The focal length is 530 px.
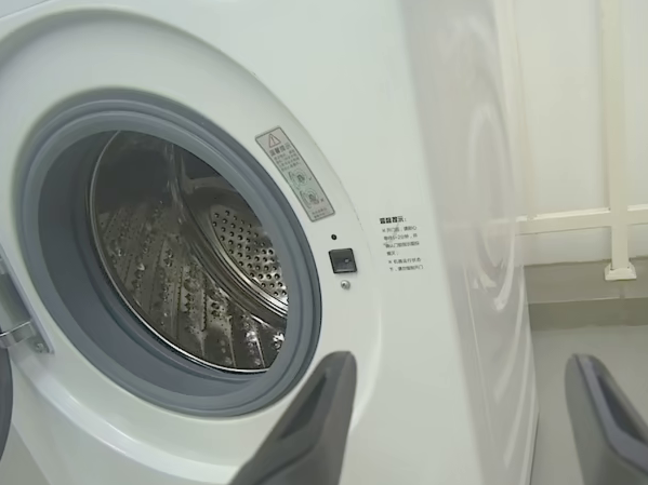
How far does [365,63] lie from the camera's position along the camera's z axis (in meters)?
0.401

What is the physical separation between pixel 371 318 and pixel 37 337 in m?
0.412

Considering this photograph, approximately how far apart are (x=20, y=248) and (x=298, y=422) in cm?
63.0

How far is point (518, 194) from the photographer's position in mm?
1340

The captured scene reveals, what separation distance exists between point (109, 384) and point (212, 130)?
13.45 inches

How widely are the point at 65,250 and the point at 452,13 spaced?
47.6 cm

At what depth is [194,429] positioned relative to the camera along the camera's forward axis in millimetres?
634

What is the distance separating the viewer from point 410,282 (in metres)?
0.438

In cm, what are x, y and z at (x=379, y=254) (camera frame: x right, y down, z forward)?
(4.4, 0.9, 44.2)

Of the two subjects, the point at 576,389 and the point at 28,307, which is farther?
the point at 28,307

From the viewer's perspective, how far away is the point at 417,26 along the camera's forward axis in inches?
15.84

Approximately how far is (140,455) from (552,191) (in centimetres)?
108.7

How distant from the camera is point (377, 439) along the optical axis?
0.505 m

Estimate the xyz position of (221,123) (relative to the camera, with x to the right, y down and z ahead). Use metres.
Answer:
(-0.081, -0.096, 0.490)

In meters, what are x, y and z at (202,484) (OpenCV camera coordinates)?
(-0.142, 0.282, 0.630)

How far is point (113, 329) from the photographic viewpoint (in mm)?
679

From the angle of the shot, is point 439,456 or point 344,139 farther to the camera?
point 439,456

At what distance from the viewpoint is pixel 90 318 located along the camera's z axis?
2.181 ft

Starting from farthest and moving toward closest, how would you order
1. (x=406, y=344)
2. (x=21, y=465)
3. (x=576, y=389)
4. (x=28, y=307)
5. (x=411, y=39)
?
(x=21, y=465), (x=28, y=307), (x=406, y=344), (x=411, y=39), (x=576, y=389)

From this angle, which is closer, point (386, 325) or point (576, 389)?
point (576, 389)

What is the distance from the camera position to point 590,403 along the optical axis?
0.274ft

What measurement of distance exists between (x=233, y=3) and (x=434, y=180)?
7.46 inches

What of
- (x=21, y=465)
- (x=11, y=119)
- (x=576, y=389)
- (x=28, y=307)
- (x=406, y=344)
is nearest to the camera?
(x=576, y=389)
